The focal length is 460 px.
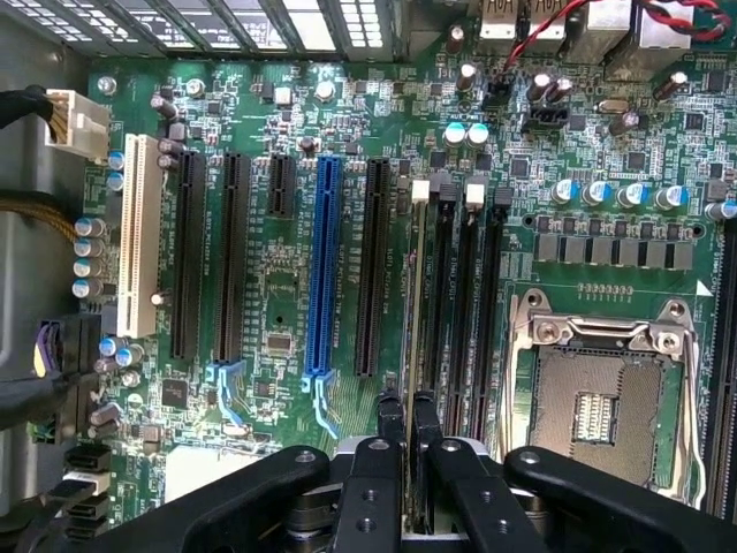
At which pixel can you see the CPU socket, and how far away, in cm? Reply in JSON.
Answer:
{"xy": [599, 403], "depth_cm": 18.4}

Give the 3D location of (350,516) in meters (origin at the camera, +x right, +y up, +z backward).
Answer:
(-0.003, -0.041, -0.079)

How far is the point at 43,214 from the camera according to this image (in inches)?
7.37

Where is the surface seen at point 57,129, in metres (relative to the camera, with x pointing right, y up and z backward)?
(-0.120, 0.059, -0.174)

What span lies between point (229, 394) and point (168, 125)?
0.398ft

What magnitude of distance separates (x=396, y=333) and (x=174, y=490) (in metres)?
0.119

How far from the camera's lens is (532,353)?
7.36 inches

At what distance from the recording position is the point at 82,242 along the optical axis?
0.198m

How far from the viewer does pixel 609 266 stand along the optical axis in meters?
0.183

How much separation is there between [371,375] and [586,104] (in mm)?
141

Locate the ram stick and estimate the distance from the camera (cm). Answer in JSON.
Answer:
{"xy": [411, 300], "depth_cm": 18.9}

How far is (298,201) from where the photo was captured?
0.646ft

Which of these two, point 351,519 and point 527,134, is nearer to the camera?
point 351,519

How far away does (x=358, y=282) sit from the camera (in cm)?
19.4

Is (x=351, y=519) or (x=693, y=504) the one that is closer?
(x=351, y=519)

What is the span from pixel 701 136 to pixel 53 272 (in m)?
0.278

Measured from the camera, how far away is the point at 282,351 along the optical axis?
0.200 m

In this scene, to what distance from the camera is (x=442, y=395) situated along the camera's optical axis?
0.190 meters
